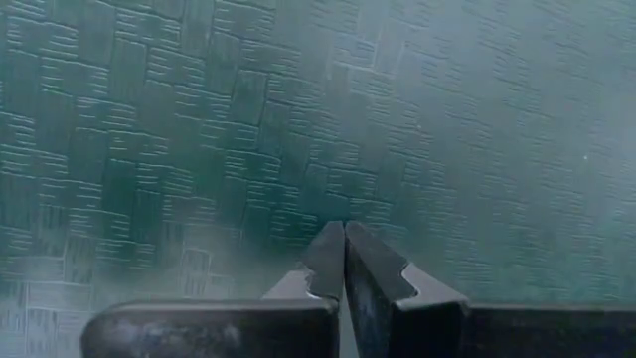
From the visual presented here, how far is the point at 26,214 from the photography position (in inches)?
3.51

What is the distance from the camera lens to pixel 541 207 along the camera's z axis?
12.3 centimetres

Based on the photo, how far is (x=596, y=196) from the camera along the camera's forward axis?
127 mm

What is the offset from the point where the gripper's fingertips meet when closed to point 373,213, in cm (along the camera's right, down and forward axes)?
(0.8, -0.8, 0.1)

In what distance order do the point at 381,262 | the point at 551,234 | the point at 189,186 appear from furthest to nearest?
1. the point at 551,234
2. the point at 189,186
3. the point at 381,262

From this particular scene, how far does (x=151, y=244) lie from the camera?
0.321 feet

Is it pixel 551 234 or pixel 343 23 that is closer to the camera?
pixel 343 23

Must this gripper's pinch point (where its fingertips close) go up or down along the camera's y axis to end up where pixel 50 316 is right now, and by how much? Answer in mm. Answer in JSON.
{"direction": "down", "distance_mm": 22}

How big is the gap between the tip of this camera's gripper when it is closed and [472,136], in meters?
0.055

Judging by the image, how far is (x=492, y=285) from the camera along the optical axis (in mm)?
127

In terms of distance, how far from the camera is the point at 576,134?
0.389 feet

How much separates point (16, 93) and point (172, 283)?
2.62 inches

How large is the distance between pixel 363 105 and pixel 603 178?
0.104 metres

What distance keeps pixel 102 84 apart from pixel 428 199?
0.106 metres

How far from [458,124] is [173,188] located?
0.309 ft

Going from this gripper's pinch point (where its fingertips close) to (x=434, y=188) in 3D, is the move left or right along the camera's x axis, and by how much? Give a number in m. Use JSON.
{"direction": "right", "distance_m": 0.030}

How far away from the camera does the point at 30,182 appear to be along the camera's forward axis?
0.288ft

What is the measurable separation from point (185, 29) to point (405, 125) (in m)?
0.071

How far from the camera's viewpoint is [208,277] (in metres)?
0.103

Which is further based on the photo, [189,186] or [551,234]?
[551,234]

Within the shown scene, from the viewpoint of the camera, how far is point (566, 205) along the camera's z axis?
125 mm

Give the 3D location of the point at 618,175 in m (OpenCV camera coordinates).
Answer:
(0.119, -0.003, 0.127)

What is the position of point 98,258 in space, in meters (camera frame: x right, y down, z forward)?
(-0.067, 0.023, 0.096)

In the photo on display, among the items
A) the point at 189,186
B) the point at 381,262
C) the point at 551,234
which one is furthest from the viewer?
the point at 551,234

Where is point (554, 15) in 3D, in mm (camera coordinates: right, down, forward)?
(78, -56, 106)

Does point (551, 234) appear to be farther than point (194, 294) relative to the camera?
Yes
